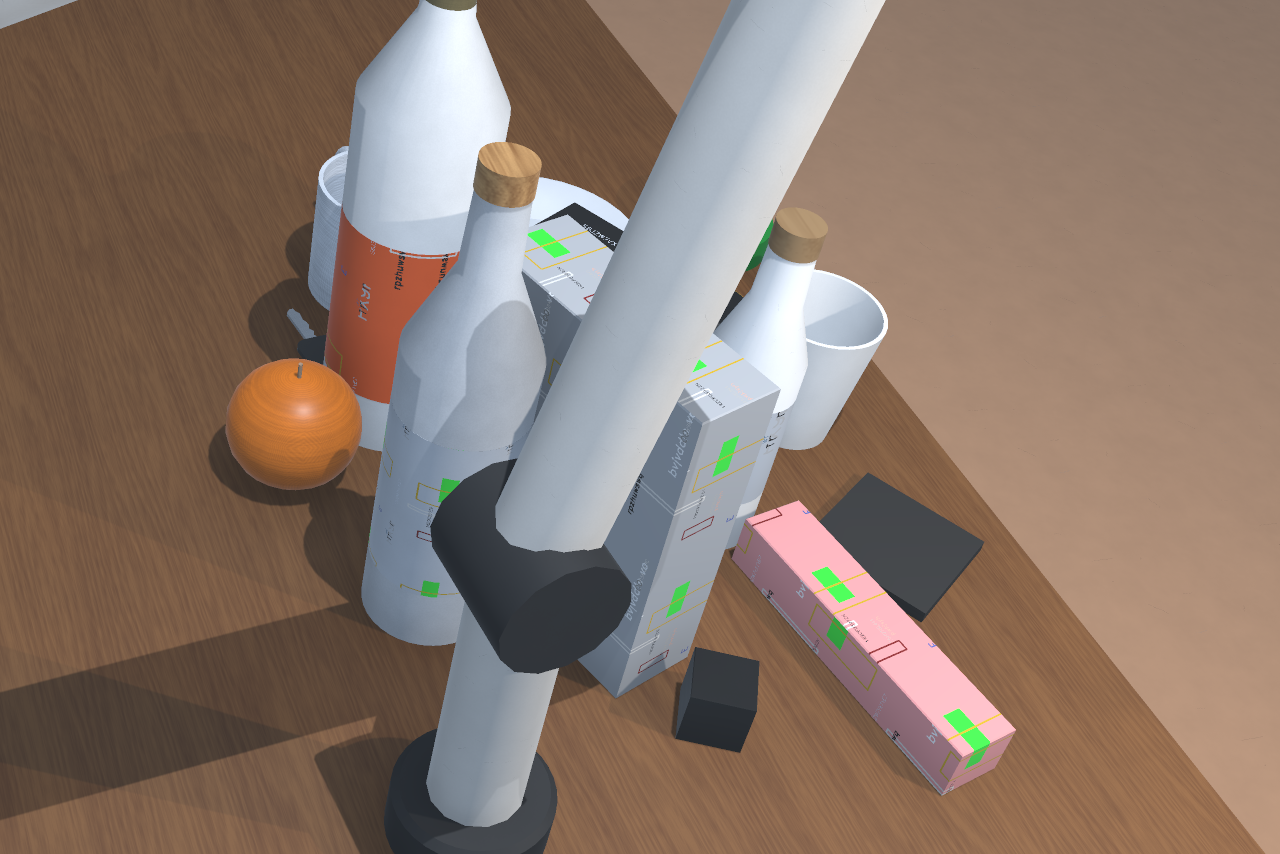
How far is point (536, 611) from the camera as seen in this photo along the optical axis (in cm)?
68.7

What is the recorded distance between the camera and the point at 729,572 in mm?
1031

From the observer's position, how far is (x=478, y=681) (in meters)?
0.74

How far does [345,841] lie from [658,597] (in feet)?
0.67

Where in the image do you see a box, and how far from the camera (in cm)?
(873, 647), 95.6 cm

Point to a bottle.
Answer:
(456, 399)

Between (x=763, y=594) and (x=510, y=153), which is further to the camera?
(x=763, y=594)

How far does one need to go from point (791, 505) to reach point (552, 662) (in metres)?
0.35

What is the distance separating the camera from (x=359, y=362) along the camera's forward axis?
1006 mm

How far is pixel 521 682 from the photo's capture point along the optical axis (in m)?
0.74

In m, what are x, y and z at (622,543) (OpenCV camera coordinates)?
(-0.009, 0.062, 0.880)

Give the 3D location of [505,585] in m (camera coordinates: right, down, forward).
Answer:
(-0.056, 0.066, 0.687)

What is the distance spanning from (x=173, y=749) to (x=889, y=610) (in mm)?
415

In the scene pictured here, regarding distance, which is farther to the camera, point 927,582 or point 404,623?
point 927,582

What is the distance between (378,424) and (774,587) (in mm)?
267

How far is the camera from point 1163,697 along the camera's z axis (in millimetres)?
2084

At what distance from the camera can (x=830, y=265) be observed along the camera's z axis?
105.36 inches

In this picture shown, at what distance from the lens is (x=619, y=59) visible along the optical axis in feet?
4.95

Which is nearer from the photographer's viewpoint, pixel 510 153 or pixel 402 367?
pixel 510 153
